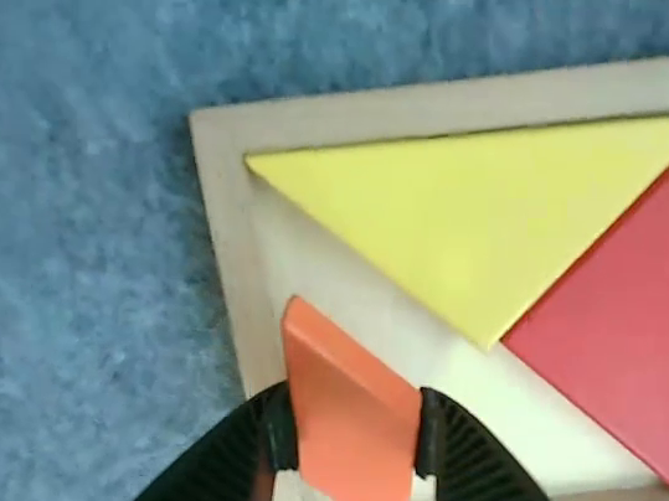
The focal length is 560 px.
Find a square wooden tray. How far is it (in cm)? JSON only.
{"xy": [220, 246], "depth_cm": 11.8}
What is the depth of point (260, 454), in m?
0.10
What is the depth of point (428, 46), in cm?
11.6
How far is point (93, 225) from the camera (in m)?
0.12
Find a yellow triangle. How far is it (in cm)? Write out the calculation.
Position in the image: (473, 230)
Edges: (478, 133), (498, 339)
Apparent size = sqrt((498 - 478)**2 + (339 - 133)**2) = 207 px
True size ~ 4.6 cm
Depth = focal length * true size / apparent size = 560 * 4.6 / 207 = 12.4 cm
